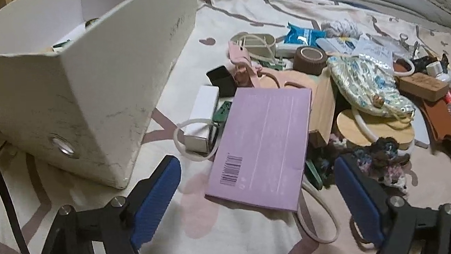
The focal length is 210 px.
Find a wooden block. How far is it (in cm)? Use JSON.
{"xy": [422, 86], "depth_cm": 21.1}
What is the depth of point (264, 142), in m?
0.15
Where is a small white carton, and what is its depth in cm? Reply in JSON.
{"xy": [202, 119], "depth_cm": 16.2}
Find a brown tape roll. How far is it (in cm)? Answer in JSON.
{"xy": [310, 60], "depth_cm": 24.8}
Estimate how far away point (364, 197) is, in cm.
7.4
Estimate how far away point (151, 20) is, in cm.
14.4
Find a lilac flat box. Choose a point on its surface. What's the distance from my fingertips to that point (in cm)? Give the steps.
Where the fingertips would meet: at (254, 156), depth: about 13.1 cm
Lilac flat box: at (264, 143), depth: about 14.7 cm
Forward = object depth - fingertip depth = 14.7 - 13.1 = 1.6 cm
Right of the fingertips: about 0.7 cm
Down from the fingertips: about -0.5 cm
Straight-line distance = sqrt(forward^2 + right^2 + down^2) = sqrt(1.6^2 + 0.7^2 + (-0.5)^2) = 1.8 cm
